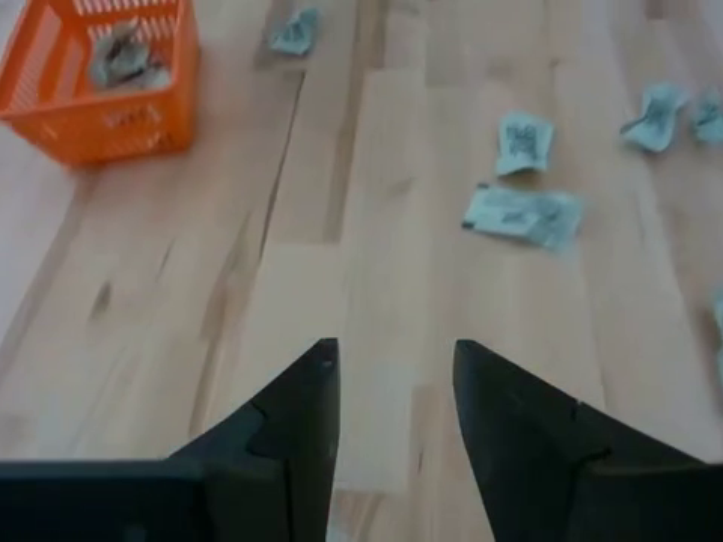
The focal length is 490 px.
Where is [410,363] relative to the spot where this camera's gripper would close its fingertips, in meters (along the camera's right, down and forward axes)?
(0.015, 0.025, 0.126)

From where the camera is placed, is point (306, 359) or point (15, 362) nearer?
point (306, 359)

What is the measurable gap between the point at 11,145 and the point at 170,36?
14.1cm

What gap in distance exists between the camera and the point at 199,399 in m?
0.232

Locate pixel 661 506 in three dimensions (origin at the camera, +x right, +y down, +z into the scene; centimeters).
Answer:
(2.8, 2.2, 4.5)

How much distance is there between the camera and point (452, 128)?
12.54 inches

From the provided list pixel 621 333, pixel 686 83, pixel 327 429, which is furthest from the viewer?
pixel 686 83

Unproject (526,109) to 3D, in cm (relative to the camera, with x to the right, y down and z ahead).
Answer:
(10.9, -10.7, 32.4)

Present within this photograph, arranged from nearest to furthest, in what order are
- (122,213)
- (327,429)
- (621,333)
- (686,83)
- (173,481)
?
(173,481), (327,429), (621,333), (122,213), (686,83)

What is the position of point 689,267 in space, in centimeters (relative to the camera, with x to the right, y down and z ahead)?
(17.0, -0.2, 25.4)

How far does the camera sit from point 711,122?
0.943 feet

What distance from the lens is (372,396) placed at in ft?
0.748

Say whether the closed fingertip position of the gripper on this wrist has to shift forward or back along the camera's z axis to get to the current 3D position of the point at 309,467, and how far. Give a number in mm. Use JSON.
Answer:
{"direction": "back", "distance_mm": 40}

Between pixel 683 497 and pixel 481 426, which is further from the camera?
pixel 481 426

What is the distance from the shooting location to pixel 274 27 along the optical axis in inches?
15.36

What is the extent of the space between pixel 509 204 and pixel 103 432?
0.786 feet

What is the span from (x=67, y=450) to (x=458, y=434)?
0.594 feet

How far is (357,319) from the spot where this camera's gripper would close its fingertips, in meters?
0.141

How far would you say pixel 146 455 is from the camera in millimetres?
220

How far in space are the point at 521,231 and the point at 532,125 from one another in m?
0.085

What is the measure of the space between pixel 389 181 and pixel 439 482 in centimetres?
17.1

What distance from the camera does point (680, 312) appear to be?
24.1cm

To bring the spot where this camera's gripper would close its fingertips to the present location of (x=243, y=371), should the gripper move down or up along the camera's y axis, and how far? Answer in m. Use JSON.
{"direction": "down", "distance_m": 0.029}

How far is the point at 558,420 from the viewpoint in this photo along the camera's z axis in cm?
6.8

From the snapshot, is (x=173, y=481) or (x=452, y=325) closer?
(x=173, y=481)

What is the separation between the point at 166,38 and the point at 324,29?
12.3 cm

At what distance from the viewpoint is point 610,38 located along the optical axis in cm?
35.8
